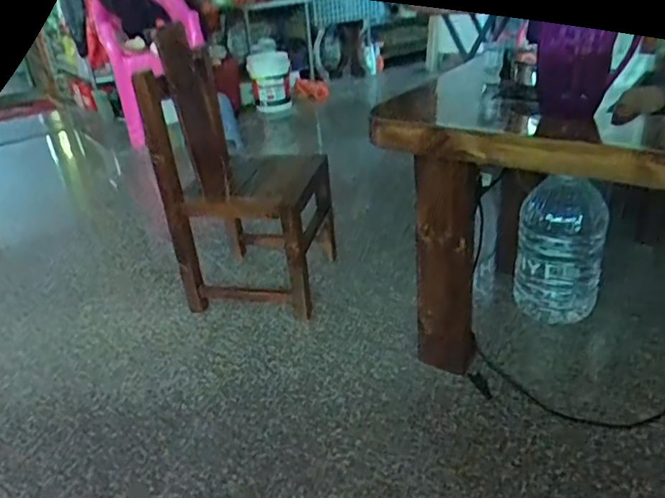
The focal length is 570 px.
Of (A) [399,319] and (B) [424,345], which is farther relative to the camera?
(A) [399,319]

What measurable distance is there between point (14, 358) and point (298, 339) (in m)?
0.919

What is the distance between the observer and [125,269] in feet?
7.486

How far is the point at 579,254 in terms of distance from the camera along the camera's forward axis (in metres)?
1.660

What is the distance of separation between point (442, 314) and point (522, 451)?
380mm

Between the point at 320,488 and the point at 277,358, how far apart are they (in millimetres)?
495

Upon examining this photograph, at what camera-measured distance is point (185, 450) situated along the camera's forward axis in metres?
1.394

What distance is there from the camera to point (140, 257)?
2400 millimetres

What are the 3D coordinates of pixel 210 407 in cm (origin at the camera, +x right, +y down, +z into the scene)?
(-32.8, 42.5, 151.7)

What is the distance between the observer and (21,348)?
186.2cm

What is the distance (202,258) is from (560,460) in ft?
4.916

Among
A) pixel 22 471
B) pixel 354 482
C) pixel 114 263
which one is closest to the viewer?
pixel 354 482

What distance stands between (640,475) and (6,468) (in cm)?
148.1

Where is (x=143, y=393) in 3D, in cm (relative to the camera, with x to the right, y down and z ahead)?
(-53.4, 40.9, 160.4)

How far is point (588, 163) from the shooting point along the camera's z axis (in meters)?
1.043

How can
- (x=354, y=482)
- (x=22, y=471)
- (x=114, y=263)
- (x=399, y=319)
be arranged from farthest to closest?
(x=114, y=263) → (x=399, y=319) → (x=22, y=471) → (x=354, y=482)

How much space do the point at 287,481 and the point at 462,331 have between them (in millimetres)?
613

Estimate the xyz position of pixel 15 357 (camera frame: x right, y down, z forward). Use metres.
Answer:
(-1.017, 0.348, 1.819)

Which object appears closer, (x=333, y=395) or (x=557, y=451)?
(x=557, y=451)

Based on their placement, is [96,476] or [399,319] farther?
[399,319]

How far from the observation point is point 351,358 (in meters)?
1.677

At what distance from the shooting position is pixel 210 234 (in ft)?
7.482

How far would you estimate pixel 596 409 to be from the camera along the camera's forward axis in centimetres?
138.8
